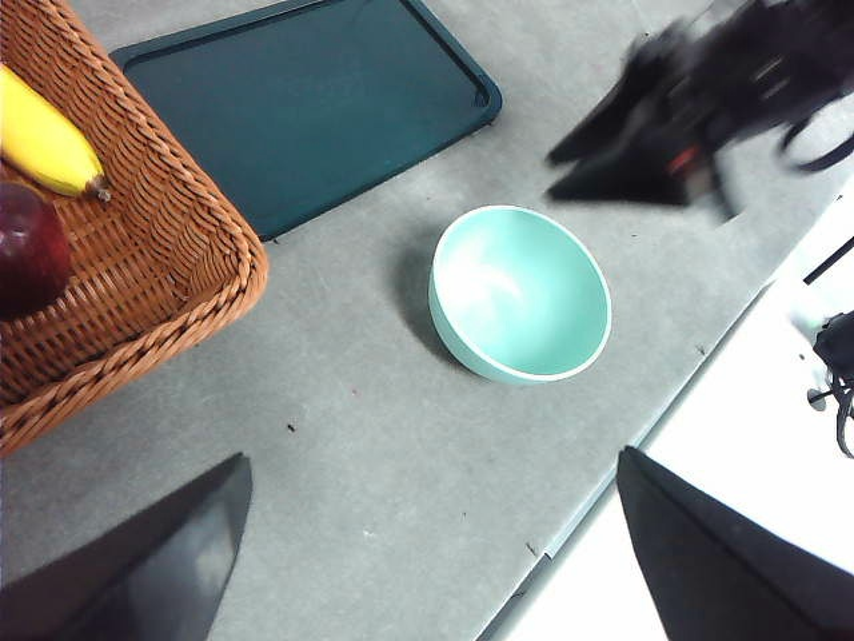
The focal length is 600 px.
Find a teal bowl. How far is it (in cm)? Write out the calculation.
Position in the image: (519, 295)
Edges: (427, 294), (609, 294)
Apparent size = 609 − 427 = 182 px
Physical size ≈ 12.3 cm
Distance from the camera = focal length × physical size ÷ apparent size = 600 × 12.3 ÷ 182 = 40.5 cm
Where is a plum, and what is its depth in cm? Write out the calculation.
Position in the image: (26, 249)
Edges: (36, 194), (36, 311)
Apparent size = 311 − 194 = 117 px
Physical size ≈ 5.7 cm
Distance from the camera = focal length × physical size ÷ apparent size = 600 × 5.7 ÷ 117 = 29.2 cm
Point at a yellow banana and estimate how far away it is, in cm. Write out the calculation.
Position in the image: (48, 142)
Edges: (13, 166), (59, 112)
Apparent size = √((59 − 13)² + (166 − 112)²) = 71 px
Physical size ≈ 3.7 cm
Distance from the camera = focal length × physical size ÷ apparent size = 600 × 3.7 ÷ 71 = 31.3 cm
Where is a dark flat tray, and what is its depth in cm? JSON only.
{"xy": [308, 100], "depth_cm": 44.1}
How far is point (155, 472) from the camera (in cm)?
31.1
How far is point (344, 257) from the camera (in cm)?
40.2
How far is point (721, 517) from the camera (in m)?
0.091
